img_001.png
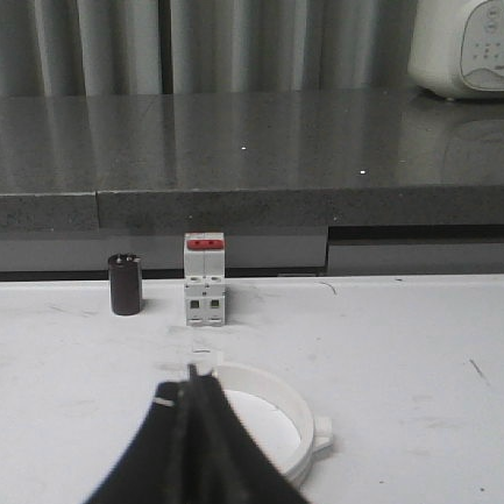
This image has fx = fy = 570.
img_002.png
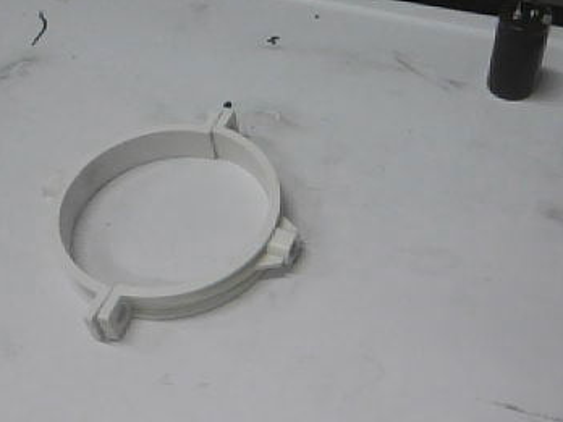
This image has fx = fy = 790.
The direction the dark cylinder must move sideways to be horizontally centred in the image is left.
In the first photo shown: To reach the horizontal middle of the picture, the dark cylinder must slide right.
